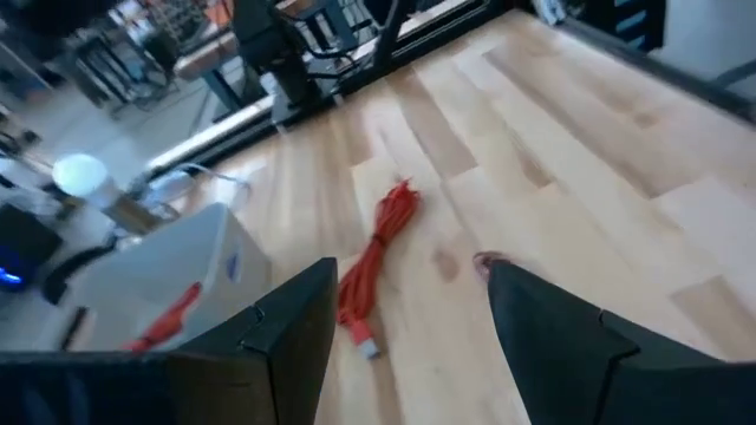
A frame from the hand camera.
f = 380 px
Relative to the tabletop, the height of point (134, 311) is 1.5 centimeters.
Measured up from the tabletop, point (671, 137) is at 0.0 centimeters.
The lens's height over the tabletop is 25.3 centimeters.
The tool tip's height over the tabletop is 16.7 centimeters.
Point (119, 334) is 1.7 centimeters above the tabletop.
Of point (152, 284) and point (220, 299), point (152, 284) is lower.
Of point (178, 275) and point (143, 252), point (143, 252) is higher.
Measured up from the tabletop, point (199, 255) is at 3.8 centimeters.
